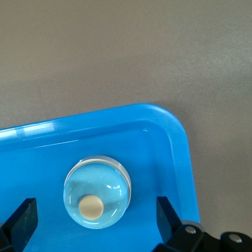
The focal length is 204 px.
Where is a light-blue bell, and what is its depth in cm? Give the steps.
Position in the image: (97, 191)
Edge pixels: (97, 155), (97, 229)
Size in pixels = 229 − 155 = 74 px
Real size ≈ 6.3 cm
Depth = focal length × real size / size in pixels = 204 × 6.3 / 74 = 17.4 cm
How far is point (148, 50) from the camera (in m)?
0.186
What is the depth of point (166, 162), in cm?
17.7
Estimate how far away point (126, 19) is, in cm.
18.5
